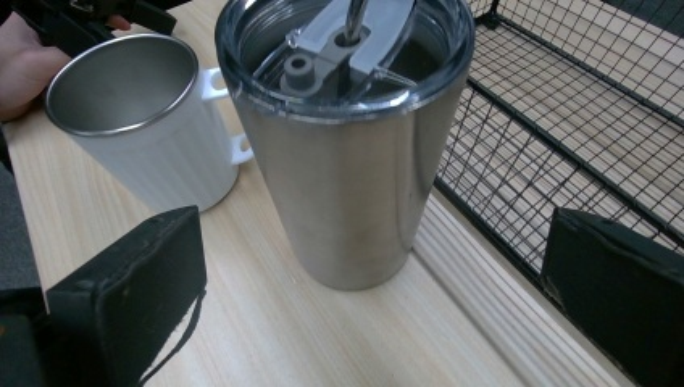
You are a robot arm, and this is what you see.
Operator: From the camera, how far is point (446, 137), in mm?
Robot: 135 mm
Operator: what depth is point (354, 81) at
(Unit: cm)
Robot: 11.5 cm
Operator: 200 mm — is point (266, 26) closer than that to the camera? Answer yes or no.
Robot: Yes
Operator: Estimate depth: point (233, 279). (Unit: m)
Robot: 0.241 m
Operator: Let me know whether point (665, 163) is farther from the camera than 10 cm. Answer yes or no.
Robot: Yes
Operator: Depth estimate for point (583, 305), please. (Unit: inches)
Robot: 2.9 in
